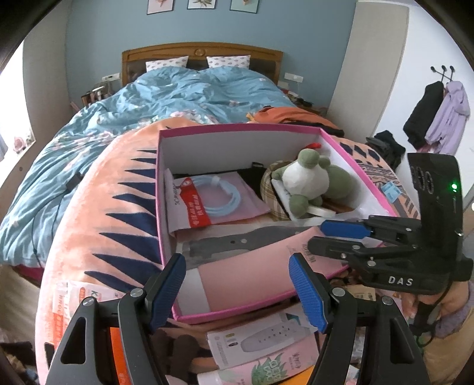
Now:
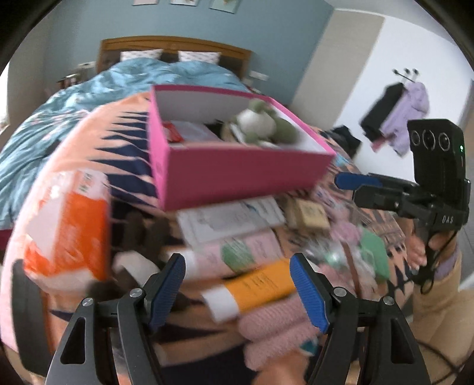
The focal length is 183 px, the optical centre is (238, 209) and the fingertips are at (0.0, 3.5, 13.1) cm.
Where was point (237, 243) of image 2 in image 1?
[270, 363]
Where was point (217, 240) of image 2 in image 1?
[249, 362]
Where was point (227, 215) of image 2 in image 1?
[262, 333]
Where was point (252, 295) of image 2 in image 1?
out of view
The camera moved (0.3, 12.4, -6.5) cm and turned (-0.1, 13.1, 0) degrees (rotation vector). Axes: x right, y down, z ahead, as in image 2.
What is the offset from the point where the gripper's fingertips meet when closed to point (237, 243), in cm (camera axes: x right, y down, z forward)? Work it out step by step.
Match in image 1: (270, 363)
Lens distortion: too large to triangulate
Depth ≈ 21.2 cm
Right of the camera = (x − centre x) × depth ÷ focal length = (237 − 238) × 21.2 ÷ 183 = -0.1 cm
Down from the camera = (y − centre y) × depth ÷ focal length = (243 − 209) × 21.2 ÷ 183 = 3.9 cm
Offset = (right, down, depth) − fingertips = (-0.1, 3.9, 21.2) − (0.0, 3.5, 13.1) = (-0.1, 0.4, 8.1) cm
Between the fingers? no
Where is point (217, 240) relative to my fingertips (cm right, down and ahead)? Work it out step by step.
Match in image 1: (249, 362)
Lens distortion: too large to triangulate
Depth ≈ 20.8 cm
Right of the camera = (x − centre x) × depth ÷ focal length = (217 − 238) × 20.8 ÷ 183 = -2.4 cm
Down from the camera = (y − centre y) × depth ÷ focal length = (240 − 209) × 20.8 ÷ 183 = 3.5 cm
Offset = (right, down, depth) − fingertips = (-2.4, 3.5, 20.8) − (0.0, 3.5, 13.1) = (-2.4, 0.0, 7.7) cm
Between the fingers? no
